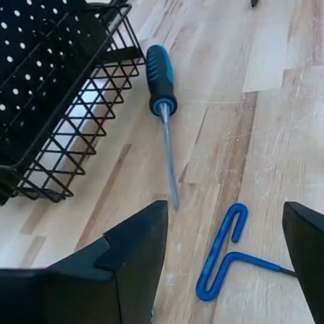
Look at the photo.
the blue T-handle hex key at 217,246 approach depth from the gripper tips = 96 mm
